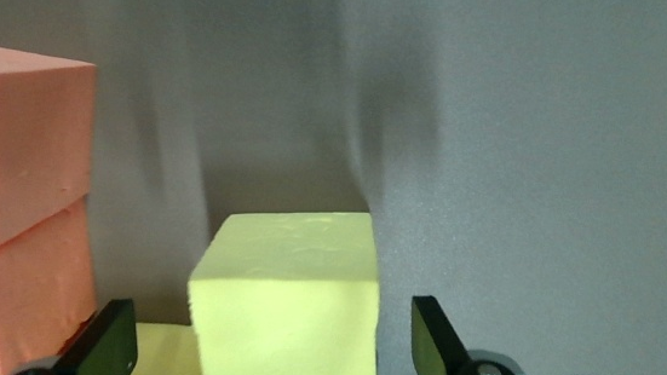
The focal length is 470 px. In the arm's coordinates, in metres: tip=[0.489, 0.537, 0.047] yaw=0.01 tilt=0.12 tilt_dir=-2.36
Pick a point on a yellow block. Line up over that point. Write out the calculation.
Yellow block: at (285, 305)
Spot straight below the gripper: (274, 302)
Gap right in the picture ≈ 0.006 m
Gap up in the picture ≈ 0.012 m
Picture right, in the arm's axes = (cos(yaw), sin(yaw)) = (cos(0.01), sin(0.01)) = (1.000, 0.010)
Picture up, in the arm's axes = (-sin(yaw), cos(yaw)) = (-0.010, 1.000)
Move = gap right · picture right + gap up · picture up = 0.006 · (1.000, 0.010) + 0.012 · (-0.010, 1.000) = (0.006, 0.012) m
Goal = tip + move = (0.489, 0.537) + (0.006, 0.012) = (0.495, 0.549) m
Length of the move = √(0.006² + 0.012²) = 0.013 m
Lined up already (within 0.02 m)? 0.013 < 0.02, so yes
